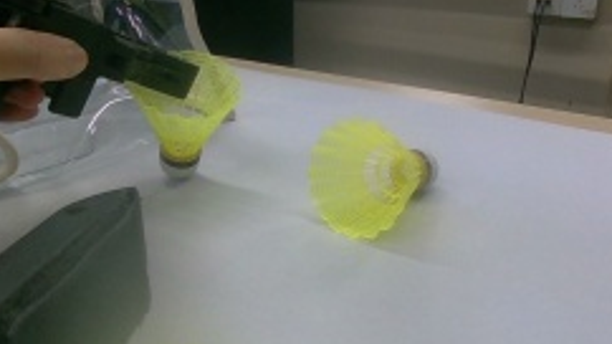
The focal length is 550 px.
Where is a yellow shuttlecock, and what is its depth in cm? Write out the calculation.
Position in the image: (188, 122)
Endpoints: (150, 127), (240, 85)
Apparent span = √((240 − 150)² + (127 − 85)²) = 99 px
Actual span ≈ 5.9 cm
Depth = focal length × actual span ÷ apparent span = 550 × 5.9 ÷ 99 = 32.8 cm
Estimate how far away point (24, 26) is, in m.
0.241
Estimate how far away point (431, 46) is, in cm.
166.9
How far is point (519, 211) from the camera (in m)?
0.321
